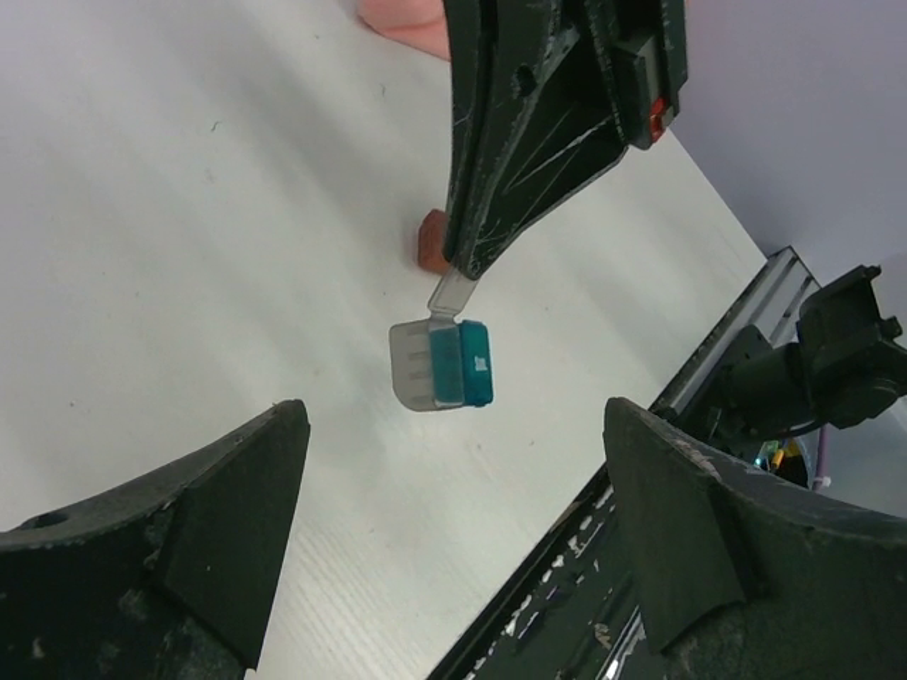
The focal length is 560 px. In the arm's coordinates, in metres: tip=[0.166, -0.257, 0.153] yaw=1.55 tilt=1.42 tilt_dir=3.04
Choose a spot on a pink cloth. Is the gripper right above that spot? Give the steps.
Pink cloth: pixel (411, 21)
Where the gripper would land: (301, 513)
Offset right in the image ≈ 0.026 m
Offset up in the image ≈ 0.375 m
Image right, in the arm's axes = (cos(yaw), sin(yaw)) = (cos(1.55), sin(1.55)) = (0.021, 1.000)
Image up, in the arm's axes = (-sin(yaw), cos(yaw)) = (-1.000, 0.021)
Move = offset right × image right + offset up × image up = 0.026 × (0.021, 1.000) + 0.375 × (-1.000, 0.021) = (-0.374, 0.034) m
Goal = tip + move = (0.166, -0.257) + (-0.374, 0.034) = (-0.208, -0.223) m
Distance to move = √((-0.374)² + 0.034²) = 0.376 m
Lined up (within 0.02 m)? 0.376 ≥ 0.02, so no
